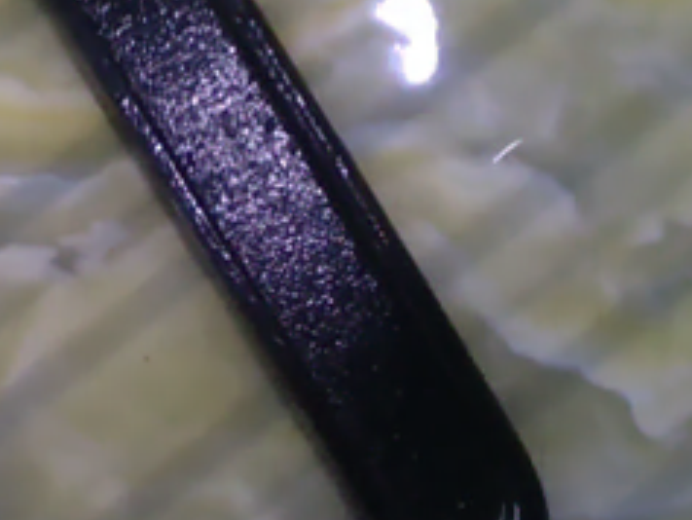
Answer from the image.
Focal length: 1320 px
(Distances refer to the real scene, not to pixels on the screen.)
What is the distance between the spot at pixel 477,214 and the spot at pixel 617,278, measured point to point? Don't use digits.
four centimetres
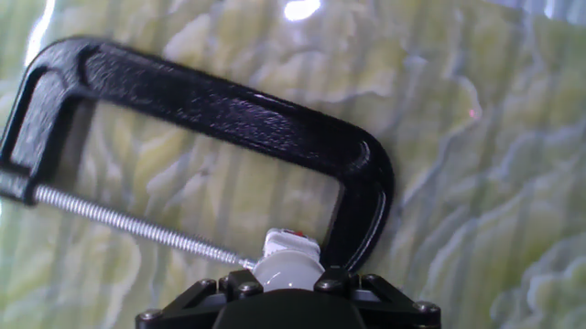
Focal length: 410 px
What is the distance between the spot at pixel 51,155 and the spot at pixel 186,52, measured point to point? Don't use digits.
thirteen centimetres
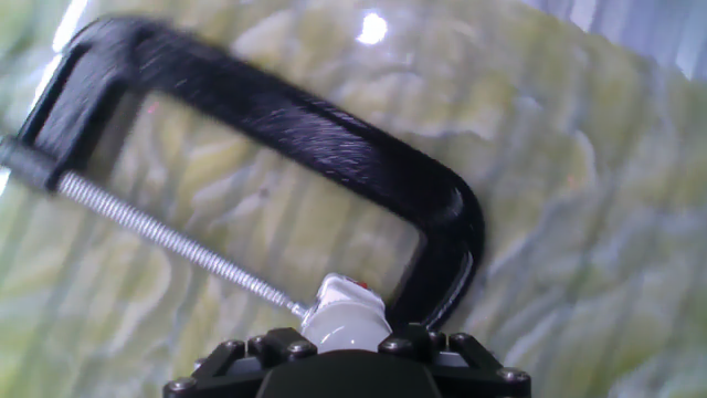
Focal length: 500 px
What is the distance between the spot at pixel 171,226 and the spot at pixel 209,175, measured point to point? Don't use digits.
four centimetres
